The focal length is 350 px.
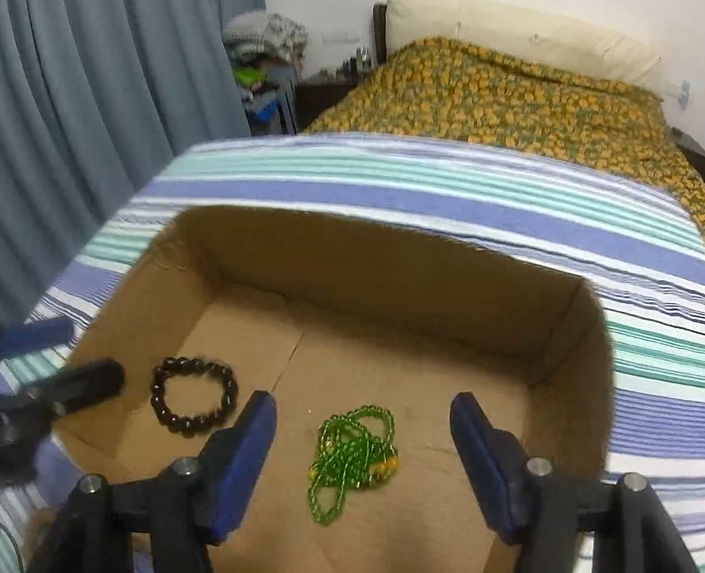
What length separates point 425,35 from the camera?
159.8 centimetres

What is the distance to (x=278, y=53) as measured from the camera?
5.906ft

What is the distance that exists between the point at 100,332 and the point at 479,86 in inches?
70.58

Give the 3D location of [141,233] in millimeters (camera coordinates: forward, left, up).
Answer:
(419, 292, 76)

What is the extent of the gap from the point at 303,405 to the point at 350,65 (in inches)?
93.19

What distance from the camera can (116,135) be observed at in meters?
1.118

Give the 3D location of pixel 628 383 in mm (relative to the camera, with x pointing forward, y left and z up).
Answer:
(198, -211, -72)

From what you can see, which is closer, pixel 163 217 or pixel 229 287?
pixel 229 287

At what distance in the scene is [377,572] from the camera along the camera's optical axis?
0.149m

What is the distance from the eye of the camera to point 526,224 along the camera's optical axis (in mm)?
330

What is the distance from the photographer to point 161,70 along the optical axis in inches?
46.78

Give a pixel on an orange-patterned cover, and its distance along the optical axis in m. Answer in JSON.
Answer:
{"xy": [528, 93], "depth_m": 1.378}

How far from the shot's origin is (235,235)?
0.257 meters

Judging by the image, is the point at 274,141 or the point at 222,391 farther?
the point at 274,141

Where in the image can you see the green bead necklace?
[354,454]

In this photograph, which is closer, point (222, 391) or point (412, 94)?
point (222, 391)

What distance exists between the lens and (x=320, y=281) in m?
0.259

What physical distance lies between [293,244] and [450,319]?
12.0cm

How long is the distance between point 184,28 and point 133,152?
64.5 cm
